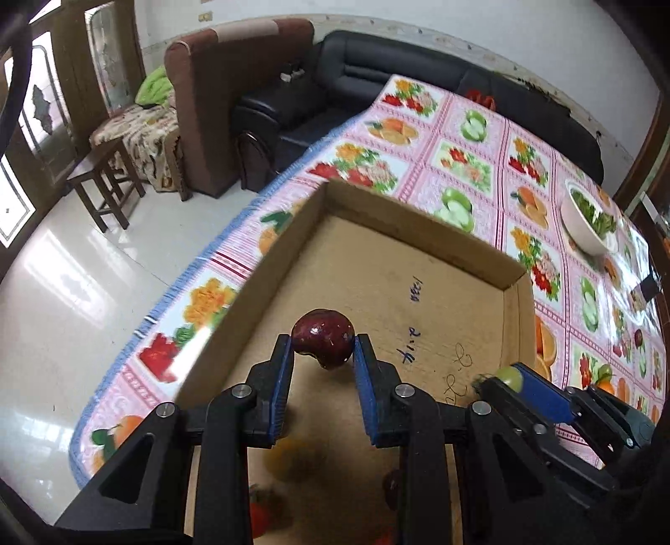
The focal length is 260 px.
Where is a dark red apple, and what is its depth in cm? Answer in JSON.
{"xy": [324, 333], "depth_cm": 11.1}
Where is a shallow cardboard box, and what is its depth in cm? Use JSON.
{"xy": [354, 252], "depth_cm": 21.2}
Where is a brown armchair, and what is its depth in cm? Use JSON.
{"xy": [215, 65], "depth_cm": 75.8}
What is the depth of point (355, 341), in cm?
11.8
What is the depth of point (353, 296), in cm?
18.9
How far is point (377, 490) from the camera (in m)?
0.115
